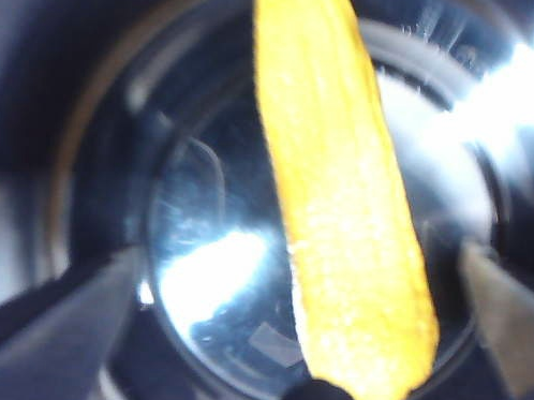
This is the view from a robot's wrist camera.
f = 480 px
How far are you from the yellow corn near x=366, y=323? Measure from the fingertips. Report lengths in mm. approx. 23 millimeters
